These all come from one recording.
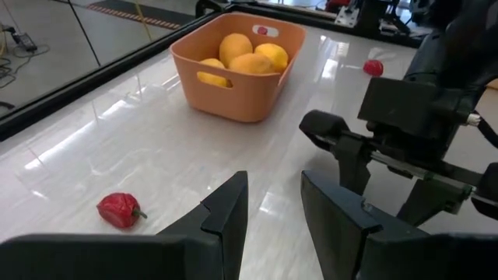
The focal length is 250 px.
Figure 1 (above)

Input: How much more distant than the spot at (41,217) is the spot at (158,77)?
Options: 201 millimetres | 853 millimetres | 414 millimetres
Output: 201 millimetres
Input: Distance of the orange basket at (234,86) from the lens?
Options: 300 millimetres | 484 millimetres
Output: 300 millimetres
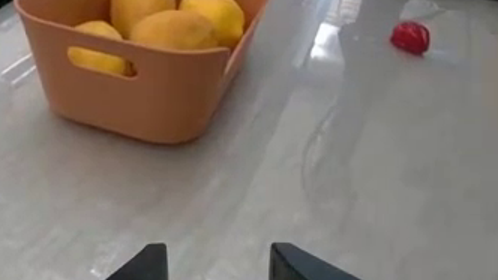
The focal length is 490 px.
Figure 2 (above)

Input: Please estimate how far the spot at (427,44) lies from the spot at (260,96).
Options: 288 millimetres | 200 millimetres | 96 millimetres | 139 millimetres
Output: 200 millimetres
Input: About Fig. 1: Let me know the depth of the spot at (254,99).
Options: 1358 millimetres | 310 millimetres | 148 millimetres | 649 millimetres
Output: 310 millimetres
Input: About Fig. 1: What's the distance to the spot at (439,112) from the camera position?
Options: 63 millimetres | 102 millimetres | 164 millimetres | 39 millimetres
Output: 164 millimetres
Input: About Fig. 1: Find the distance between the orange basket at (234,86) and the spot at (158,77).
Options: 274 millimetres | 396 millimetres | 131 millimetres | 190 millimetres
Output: 190 millimetres
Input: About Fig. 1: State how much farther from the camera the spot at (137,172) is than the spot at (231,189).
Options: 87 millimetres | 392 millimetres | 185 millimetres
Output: 185 millimetres
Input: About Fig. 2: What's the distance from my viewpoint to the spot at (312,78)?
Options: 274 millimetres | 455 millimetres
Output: 455 millimetres
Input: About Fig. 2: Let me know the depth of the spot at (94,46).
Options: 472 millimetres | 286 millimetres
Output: 286 millimetres
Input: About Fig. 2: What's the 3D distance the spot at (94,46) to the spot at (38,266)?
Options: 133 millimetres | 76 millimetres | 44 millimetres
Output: 133 millimetres
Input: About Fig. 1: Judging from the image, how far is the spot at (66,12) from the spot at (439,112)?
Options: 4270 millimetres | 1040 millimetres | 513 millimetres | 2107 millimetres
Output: 4270 millimetres
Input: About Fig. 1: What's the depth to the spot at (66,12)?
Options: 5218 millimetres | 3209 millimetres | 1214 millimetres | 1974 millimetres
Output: 3209 millimetres
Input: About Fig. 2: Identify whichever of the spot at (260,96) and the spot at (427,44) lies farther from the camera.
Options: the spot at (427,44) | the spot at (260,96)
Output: the spot at (427,44)
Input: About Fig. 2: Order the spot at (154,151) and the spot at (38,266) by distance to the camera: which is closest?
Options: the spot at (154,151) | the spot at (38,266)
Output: the spot at (38,266)
